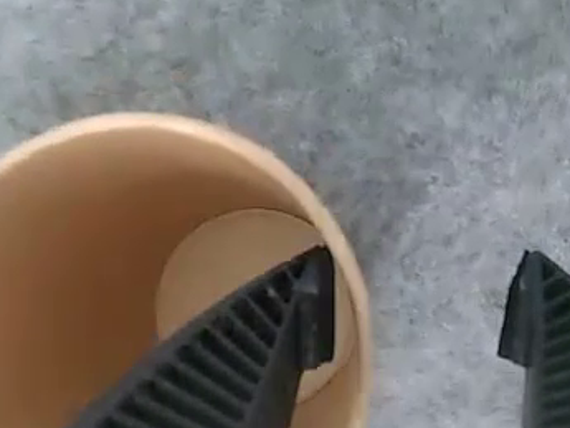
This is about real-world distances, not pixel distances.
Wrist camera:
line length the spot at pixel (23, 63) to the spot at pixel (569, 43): 0.15 m
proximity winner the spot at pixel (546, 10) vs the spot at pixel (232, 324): the spot at pixel (232, 324)
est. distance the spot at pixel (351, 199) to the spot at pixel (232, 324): 0.09 m
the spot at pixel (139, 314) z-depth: 0.20 m
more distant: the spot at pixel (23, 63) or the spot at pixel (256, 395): the spot at pixel (23, 63)
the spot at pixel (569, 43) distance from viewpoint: 0.17 m
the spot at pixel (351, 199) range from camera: 0.20 m
